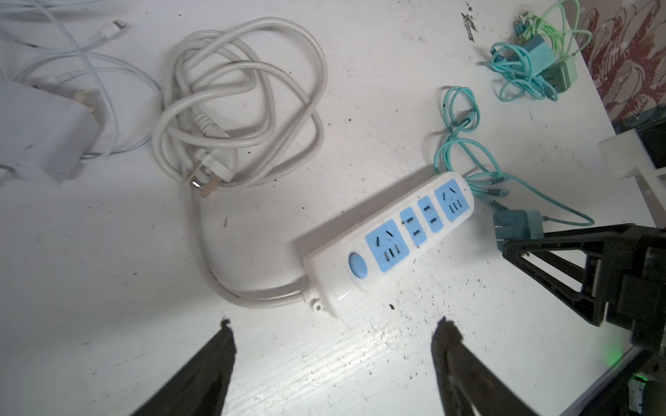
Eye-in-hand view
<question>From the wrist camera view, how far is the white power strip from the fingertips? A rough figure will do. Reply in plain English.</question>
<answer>Measured at the fingertips, my distance to the white power strip is 0.13 meters.</answer>
